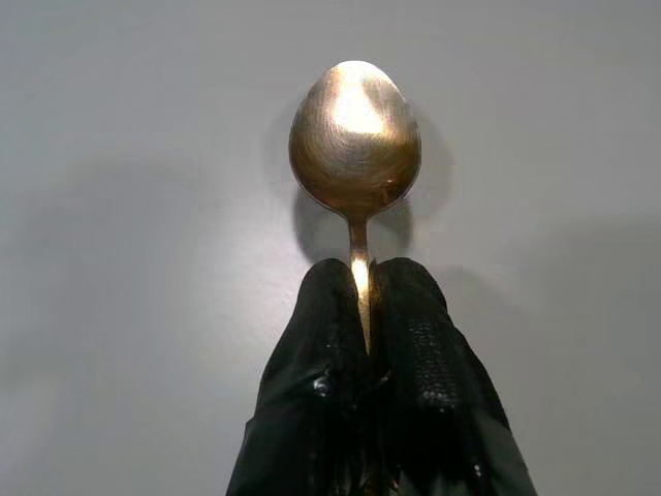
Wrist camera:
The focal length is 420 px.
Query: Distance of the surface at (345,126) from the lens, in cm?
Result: 11.2 cm
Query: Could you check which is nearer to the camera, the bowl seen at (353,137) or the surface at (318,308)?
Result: The surface at (318,308)
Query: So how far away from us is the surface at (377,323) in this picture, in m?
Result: 0.083 m
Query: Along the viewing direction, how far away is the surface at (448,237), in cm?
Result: 12.6 cm
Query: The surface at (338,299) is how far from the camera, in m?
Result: 0.074 m
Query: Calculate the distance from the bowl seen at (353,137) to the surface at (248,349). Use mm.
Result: 67 mm
